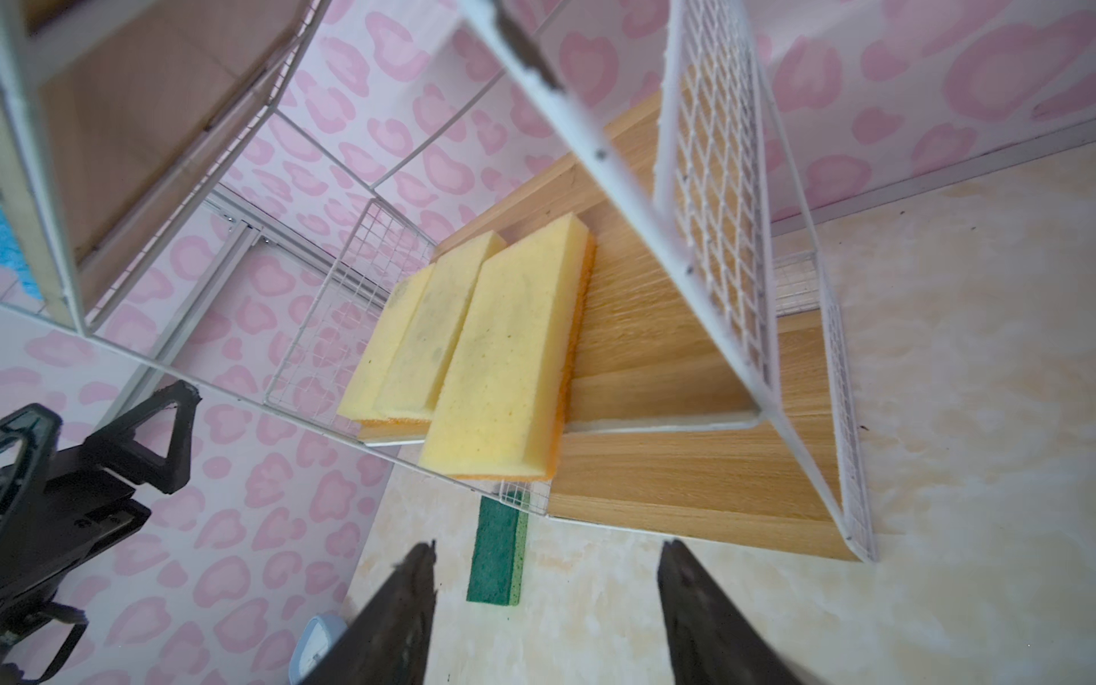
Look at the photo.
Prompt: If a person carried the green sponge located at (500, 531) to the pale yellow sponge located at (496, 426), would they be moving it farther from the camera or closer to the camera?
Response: closer

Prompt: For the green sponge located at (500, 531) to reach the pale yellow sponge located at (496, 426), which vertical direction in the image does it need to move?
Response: up

